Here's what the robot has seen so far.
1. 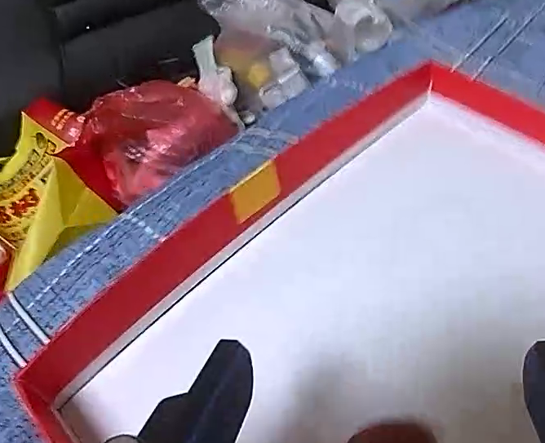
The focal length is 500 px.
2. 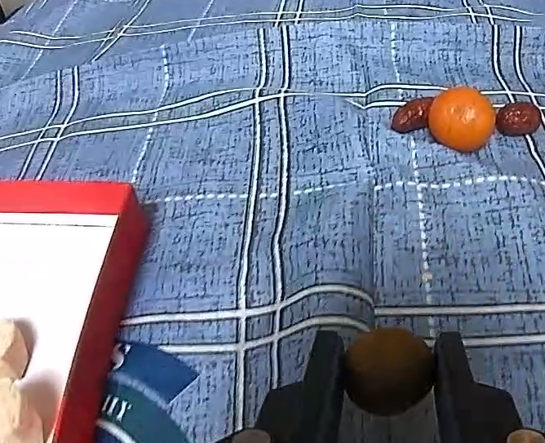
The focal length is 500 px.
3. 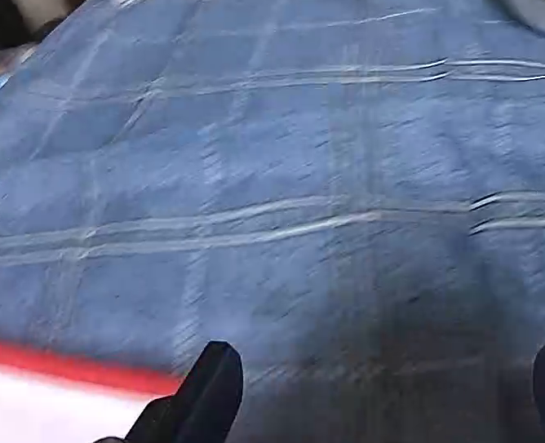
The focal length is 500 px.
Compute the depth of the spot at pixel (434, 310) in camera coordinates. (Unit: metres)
0.180 meters.
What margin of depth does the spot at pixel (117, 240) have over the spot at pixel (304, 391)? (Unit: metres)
0.073 meters.
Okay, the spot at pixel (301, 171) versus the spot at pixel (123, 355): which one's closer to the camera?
The spot at pixel (123, 355).
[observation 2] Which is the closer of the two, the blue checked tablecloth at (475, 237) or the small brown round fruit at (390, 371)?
The small brown round fruit.
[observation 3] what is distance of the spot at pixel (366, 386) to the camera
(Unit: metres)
0.168 meters.
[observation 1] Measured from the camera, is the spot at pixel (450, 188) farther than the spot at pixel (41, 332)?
Yes.
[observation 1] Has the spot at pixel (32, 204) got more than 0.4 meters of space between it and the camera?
Yes.
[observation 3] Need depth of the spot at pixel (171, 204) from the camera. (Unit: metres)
0.254 meters.
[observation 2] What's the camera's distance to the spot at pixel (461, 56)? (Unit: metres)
0.286 meters.
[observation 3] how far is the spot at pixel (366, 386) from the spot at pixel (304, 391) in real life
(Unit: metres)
0.022 meters.
